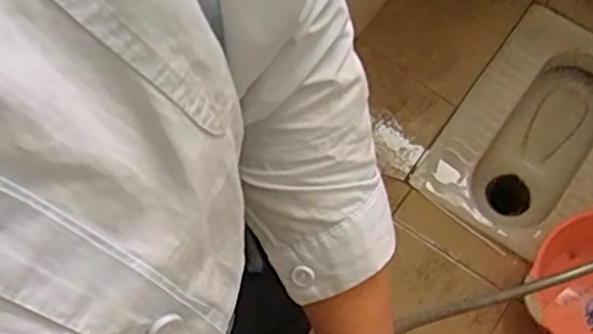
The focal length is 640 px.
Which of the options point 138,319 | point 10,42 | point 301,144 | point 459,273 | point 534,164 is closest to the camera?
point 10,42

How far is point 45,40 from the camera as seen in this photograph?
166 mm

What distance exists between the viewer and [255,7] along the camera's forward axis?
0.242m

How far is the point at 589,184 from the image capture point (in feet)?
4.053

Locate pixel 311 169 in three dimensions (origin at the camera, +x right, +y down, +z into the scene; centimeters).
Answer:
(0.8, 0.1, 32.2)

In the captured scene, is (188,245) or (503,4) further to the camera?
(503,4)

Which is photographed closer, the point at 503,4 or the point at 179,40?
the point at 179,40

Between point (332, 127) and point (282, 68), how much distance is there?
46 millimetres

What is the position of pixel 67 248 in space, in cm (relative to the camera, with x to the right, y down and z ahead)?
(-6.1, 2.2, 17.7)

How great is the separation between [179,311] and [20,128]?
84 mm

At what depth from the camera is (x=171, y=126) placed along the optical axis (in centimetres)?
19.1

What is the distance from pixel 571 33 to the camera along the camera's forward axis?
1.306 m

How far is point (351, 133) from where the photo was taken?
12.83 inches

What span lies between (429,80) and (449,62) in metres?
0.057

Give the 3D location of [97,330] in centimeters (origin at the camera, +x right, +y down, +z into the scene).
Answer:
(-5.7, 4.7, 18.9)

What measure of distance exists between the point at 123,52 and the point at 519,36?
1.252 metres

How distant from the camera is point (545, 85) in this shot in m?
1.395

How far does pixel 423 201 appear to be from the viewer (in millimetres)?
1241

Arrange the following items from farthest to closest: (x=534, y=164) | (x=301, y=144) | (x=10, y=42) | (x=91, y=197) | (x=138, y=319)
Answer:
(x=534, y=164) > (x=301, y=144) > (x=138, y=319) > (x=91, y=197) > (x=10, y=42)

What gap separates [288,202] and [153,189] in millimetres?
135

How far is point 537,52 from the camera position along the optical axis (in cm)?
128.9

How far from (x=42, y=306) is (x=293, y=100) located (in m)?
0.160

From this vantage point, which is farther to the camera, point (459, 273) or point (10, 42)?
point (459, 273)
